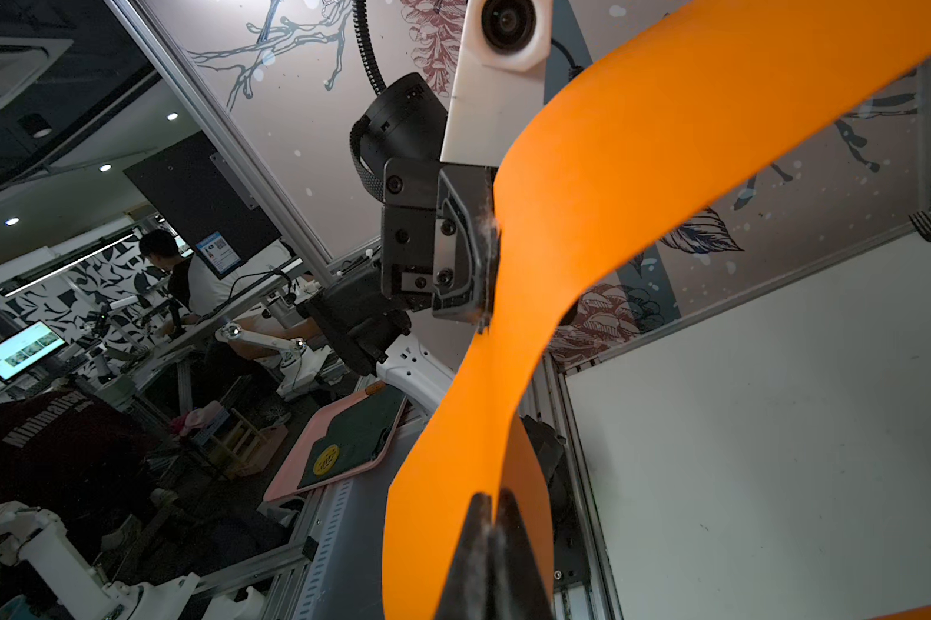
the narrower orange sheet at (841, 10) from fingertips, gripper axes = right by 5 cm, up by 10 cm, forward by 1 cm
